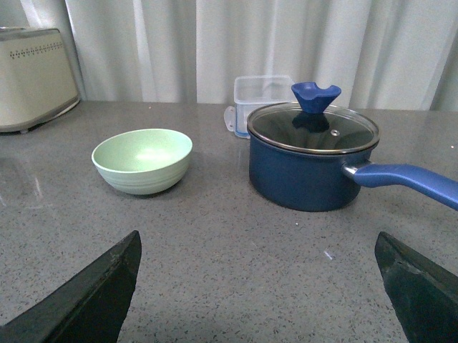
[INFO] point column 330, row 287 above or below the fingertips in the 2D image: below
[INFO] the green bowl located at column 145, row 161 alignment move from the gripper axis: left by 14.1 centimetres and down by 13.7 centimetres
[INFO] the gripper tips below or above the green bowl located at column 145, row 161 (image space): below
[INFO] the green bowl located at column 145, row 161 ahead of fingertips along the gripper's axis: 32.4 centimetres
